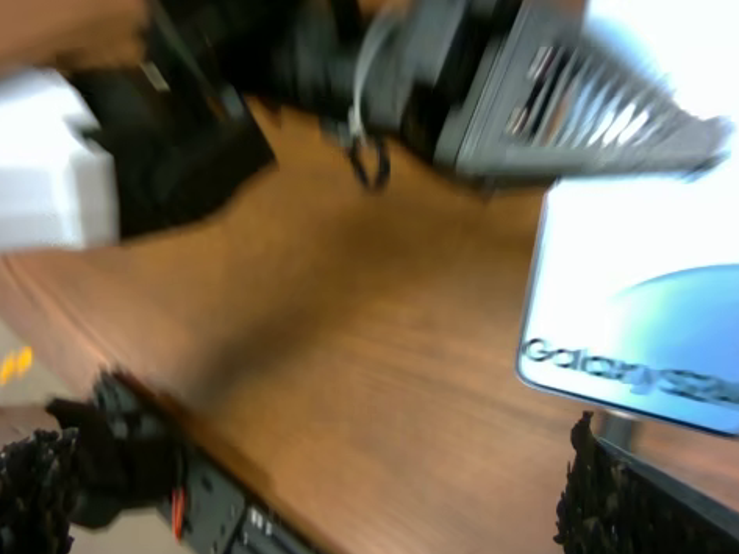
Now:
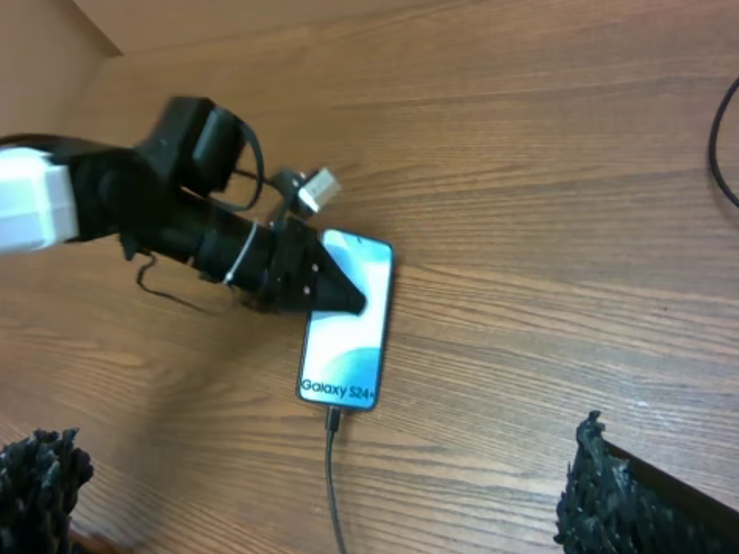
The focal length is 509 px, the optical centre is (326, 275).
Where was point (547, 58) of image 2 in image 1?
out of view
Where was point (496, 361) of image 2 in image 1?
hidden
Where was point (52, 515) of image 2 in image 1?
on the gripper
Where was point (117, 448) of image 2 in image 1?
[189, 313]
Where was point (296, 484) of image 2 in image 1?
[376, 389]
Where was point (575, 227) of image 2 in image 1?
out of view
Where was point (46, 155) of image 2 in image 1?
moved
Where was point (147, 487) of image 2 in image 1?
[218, 359]
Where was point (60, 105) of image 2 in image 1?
out of view
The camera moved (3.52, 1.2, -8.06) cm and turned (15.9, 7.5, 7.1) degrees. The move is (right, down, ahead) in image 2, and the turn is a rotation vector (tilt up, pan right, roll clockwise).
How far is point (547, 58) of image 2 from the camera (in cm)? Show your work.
Same point in image 1: out of view, so can't triangulate
Depth ≈ 54.7 cm
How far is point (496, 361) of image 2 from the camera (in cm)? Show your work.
Same point in image 1: hidden, so can't triangulate
Depth ≈ 43.4 cm
